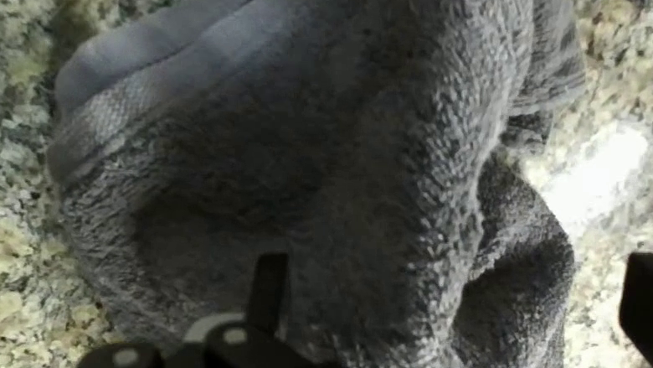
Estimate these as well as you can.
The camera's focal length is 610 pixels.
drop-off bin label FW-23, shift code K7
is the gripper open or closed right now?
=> Looks open.
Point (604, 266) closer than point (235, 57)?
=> no
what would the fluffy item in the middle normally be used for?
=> Drying things off.
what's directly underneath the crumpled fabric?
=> It is lying on a speckled, granite-look surface.
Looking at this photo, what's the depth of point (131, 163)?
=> 21.5 centimetres
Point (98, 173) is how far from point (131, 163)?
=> 1.4 centimetres
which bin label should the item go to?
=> FW-23
